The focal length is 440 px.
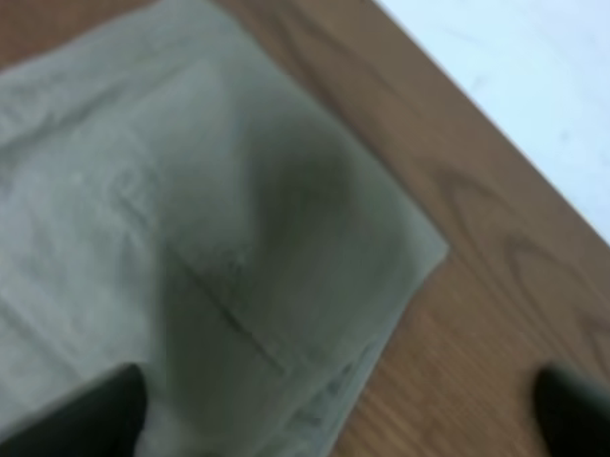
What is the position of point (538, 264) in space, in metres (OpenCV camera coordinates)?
(0.215, 0.033, 0.383)

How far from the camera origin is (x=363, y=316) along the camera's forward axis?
265 millimetres

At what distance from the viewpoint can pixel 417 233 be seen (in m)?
0.30

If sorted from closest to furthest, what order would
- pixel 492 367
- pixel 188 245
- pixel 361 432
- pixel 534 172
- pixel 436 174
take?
pixel 188 245
pixel 361 432
pixel 492 367
pixel 436 174
pixel 534 172

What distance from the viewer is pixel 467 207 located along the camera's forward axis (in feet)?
1.21

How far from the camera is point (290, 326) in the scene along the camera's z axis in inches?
9.88

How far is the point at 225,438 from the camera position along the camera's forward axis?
0.23 m

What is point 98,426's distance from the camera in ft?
0.27

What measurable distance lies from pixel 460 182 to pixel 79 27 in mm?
304

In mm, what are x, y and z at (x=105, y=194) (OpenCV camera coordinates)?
(-100, -17, 227)

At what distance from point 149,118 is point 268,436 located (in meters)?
0.18

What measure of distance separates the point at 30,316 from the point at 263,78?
7.29 inches

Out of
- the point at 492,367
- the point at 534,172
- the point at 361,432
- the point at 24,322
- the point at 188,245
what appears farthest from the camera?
the point at 534,172

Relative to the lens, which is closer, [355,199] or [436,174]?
[355,199]

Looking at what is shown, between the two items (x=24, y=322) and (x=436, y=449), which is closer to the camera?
(x=24, y=322)

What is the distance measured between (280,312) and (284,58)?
200 millimetres

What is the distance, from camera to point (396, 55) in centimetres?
38.7

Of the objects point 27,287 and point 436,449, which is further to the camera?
point 436,449

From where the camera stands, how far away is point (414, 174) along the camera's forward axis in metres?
0.36

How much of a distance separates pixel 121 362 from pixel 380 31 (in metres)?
0.34

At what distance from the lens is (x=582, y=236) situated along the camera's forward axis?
1.374 feet

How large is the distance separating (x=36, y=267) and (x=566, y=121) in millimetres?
407

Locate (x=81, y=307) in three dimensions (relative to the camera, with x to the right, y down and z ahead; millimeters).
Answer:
(-106, 38, 214)
